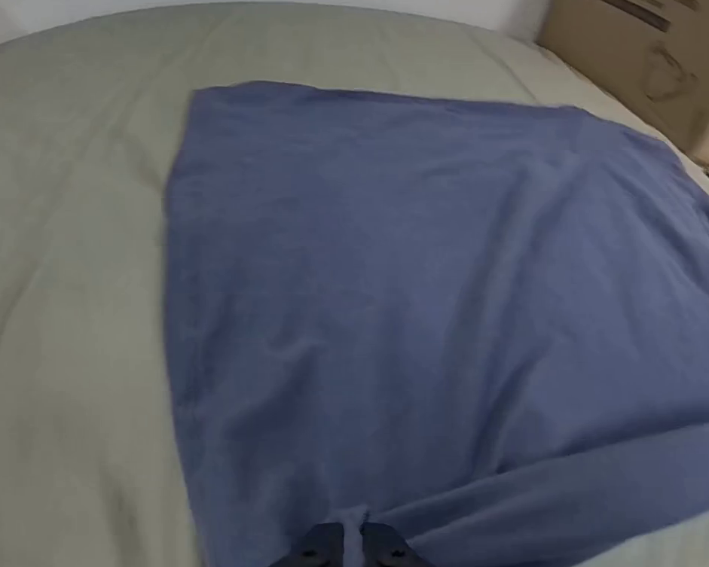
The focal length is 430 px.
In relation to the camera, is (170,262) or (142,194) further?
(142,194)

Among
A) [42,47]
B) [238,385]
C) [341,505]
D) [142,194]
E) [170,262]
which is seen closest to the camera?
[341,505]

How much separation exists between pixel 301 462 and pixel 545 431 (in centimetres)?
11.5

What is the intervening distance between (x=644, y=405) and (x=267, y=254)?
0.24m

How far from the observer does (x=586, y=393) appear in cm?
20.2

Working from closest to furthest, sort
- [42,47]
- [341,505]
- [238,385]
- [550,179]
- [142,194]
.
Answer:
[341,505] → [238,385] → [142,194] → [550,179] → [42,47]

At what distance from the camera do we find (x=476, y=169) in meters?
0.34

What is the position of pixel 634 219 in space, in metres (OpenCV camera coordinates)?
(0.260, -0.068, 0.344)

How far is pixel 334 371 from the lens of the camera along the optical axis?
19.4cm

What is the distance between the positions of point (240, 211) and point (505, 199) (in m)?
0.20

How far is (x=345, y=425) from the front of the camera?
17.7 cm

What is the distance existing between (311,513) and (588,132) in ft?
1.73

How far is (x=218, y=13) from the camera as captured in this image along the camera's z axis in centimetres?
69.4

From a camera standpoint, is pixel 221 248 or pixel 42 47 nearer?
pixel 221 248

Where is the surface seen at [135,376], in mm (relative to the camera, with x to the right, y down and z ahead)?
(-104, 41, 181)

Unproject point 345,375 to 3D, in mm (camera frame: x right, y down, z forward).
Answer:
(-4, 42, 193)

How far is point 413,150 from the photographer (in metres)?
0.35

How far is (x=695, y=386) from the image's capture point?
221mm

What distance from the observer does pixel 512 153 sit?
0.38 m

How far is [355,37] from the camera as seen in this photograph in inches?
24.96

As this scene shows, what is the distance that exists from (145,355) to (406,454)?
132 mm

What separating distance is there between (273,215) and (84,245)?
0.12m

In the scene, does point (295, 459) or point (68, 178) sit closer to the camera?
point (295, 459)
